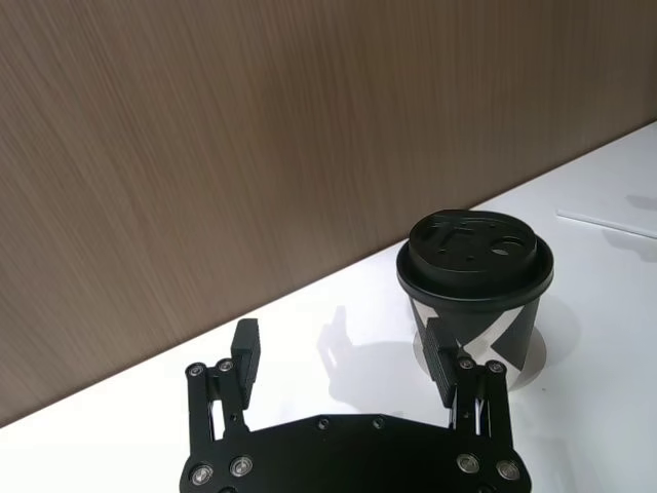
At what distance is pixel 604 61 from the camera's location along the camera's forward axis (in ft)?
1.633

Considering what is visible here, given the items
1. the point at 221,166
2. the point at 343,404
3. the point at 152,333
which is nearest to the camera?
the point at 343,404

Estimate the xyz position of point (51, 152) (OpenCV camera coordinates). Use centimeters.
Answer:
(-19.4, -6.8, 28.2)

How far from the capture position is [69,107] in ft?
0.907

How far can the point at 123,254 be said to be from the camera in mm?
330

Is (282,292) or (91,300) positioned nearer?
(91,300)

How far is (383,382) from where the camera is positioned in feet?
0.950

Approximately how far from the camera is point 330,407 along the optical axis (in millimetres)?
277

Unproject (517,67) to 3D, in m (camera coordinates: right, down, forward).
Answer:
(0.210, -0.200, 0.442)

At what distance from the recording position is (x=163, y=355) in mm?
358

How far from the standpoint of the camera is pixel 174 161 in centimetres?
32.1

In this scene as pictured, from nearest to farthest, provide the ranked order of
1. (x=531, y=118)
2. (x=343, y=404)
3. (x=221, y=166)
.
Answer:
(x=343, y=404) < (x=221, y=166) < (x=531, y=118)

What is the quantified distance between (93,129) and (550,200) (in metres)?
0.444

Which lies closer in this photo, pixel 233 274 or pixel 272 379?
pixel 272 379

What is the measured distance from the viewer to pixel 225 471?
0.348ft

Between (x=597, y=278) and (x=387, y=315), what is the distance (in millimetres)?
173

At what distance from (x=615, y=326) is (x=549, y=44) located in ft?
1.093

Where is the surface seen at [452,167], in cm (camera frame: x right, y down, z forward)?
(14.1, -9.2, 45.8)

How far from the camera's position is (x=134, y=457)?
0.860 ft

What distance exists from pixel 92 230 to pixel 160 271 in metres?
0.063

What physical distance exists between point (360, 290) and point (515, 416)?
18.2 centimetres

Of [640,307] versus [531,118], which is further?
[531,118]

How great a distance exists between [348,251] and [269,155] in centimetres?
13.8
